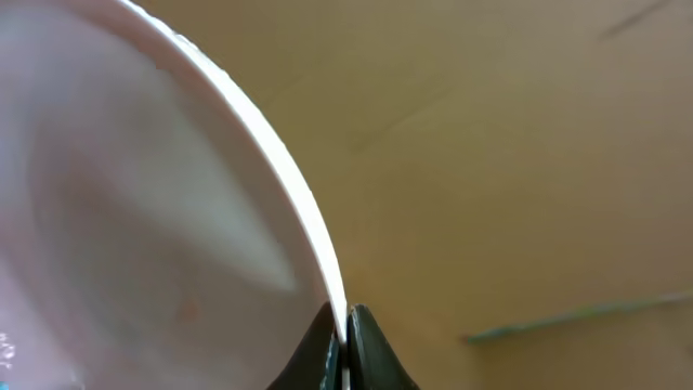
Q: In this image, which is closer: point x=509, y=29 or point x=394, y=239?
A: point x=509, y=29
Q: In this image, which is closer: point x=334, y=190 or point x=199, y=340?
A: point x=199, y=340
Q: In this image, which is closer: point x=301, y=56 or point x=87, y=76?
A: point x=87, y=76
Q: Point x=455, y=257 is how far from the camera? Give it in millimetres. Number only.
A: 740
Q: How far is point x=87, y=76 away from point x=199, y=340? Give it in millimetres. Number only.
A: 102
